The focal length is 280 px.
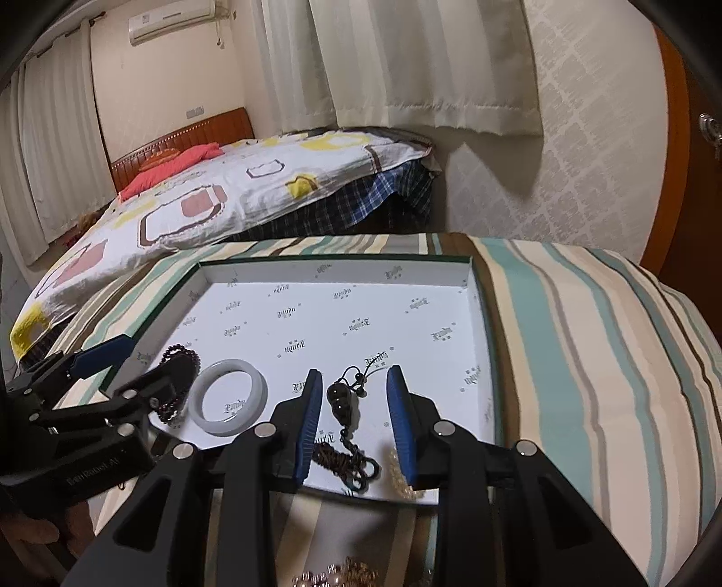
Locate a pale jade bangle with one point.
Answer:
(228, 395)

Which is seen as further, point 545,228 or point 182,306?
point 545,228

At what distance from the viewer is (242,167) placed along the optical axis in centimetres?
76.1

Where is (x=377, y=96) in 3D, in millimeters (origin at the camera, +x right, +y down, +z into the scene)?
(80, -693, 702)

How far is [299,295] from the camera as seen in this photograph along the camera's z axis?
28.6cm

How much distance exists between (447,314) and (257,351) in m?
0.172

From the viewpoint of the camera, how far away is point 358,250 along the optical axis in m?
0.346

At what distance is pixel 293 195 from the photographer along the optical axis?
25.45 inches

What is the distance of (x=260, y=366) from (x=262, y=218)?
1.665 feet

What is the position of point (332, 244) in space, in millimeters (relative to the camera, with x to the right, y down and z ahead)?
(-29, -94, 390)

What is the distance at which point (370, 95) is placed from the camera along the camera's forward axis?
731mm

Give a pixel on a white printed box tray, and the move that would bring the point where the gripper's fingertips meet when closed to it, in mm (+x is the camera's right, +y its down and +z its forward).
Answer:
[334,267], offset (-19, -80, 150)

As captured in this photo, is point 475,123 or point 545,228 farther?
point 545,228

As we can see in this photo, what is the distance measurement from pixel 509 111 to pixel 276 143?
44.05 inches

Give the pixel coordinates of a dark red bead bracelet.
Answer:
(196,361)

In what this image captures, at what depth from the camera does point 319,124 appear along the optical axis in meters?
1.058

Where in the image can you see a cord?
(342,400)

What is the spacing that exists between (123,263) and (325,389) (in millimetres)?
606

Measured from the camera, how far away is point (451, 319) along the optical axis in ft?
0.755

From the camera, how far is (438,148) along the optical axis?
0.757 meters
